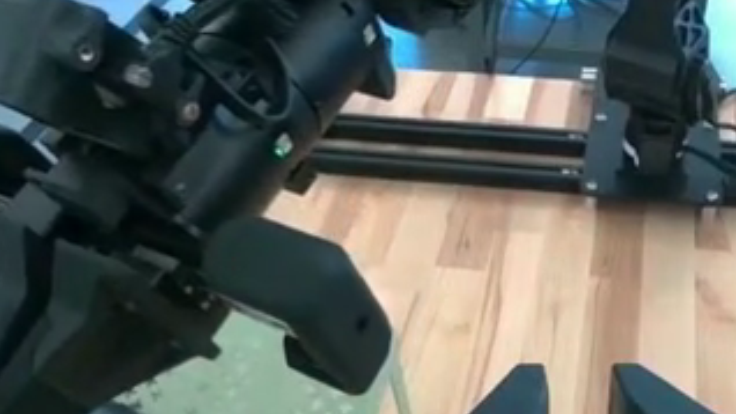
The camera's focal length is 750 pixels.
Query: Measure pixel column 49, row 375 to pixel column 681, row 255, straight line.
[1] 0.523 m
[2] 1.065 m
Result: [1] 0.523 m
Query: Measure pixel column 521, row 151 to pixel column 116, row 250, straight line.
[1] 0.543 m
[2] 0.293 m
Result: [1] 0.543 m
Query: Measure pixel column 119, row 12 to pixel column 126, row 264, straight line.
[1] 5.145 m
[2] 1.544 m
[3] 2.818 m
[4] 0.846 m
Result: [3] 2.818 m
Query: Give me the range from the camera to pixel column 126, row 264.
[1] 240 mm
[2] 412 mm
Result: [1] 240 mm
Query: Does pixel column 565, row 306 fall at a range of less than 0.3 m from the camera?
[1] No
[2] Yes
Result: [1] No
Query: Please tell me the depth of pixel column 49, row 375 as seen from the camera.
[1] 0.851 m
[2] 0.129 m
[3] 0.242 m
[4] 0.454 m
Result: [3] 0.242 m
